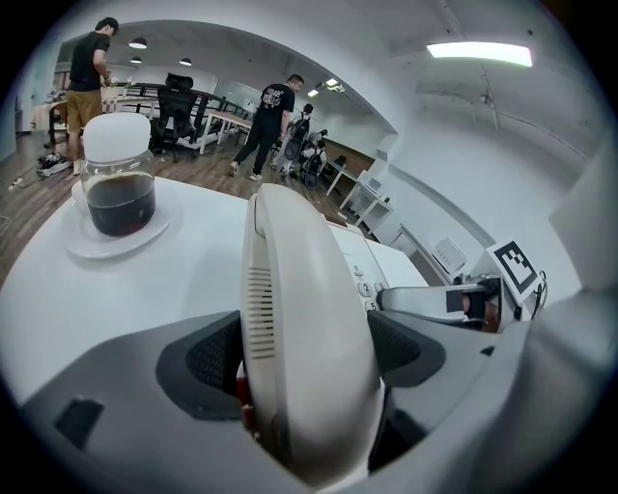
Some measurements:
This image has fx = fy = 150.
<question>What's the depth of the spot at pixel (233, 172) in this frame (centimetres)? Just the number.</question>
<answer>179.8</answer>
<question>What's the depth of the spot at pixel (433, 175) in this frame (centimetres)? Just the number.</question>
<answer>181.4</answer>
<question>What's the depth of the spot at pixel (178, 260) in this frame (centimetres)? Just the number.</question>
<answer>11.0</answer>
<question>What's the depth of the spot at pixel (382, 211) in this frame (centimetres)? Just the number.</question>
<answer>272.2</answer>
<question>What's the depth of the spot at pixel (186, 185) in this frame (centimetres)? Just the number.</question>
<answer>17.7</answer>
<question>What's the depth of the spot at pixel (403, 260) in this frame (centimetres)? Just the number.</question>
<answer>45.9</answer>
